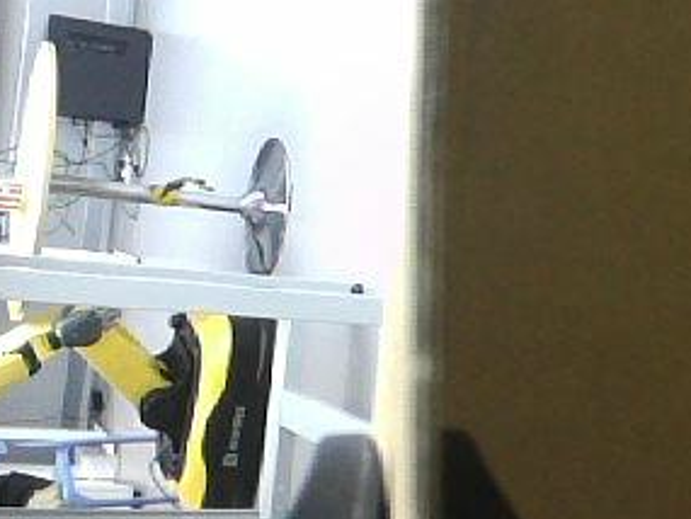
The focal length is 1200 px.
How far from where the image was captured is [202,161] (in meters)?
4.822

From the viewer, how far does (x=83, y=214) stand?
5524 millimetres

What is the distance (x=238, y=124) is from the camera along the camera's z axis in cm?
439.8

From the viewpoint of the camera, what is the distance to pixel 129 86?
17.753 feet

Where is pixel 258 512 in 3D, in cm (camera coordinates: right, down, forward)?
(-24.9, 72.7, 349.3)

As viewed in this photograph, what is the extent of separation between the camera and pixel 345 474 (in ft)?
0.348

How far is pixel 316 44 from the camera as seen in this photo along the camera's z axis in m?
3.713

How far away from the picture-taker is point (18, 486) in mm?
4574

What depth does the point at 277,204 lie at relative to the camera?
3.974m

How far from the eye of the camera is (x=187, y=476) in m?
4.092
